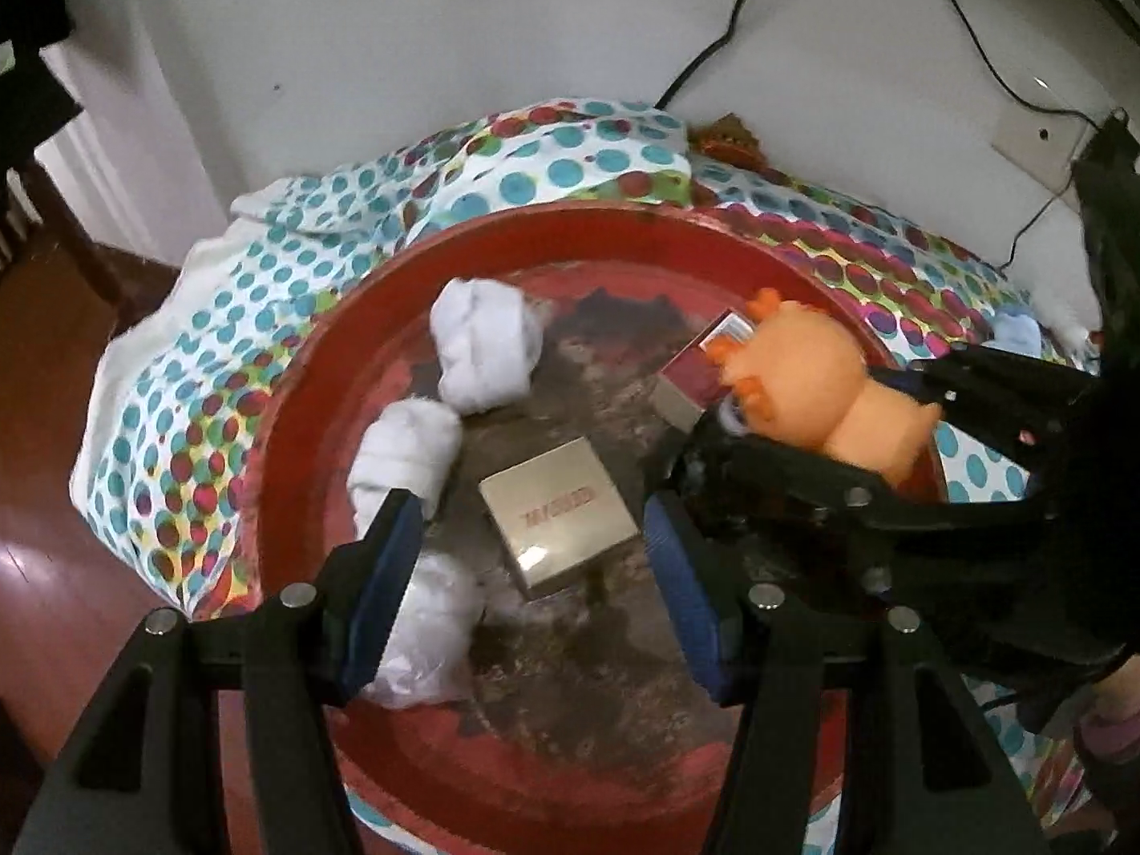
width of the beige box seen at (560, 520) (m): 0.045
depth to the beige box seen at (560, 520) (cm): 16.7
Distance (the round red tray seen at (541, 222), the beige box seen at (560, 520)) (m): 0.170
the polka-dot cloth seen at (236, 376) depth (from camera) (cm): 36.1
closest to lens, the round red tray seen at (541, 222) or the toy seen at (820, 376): toy
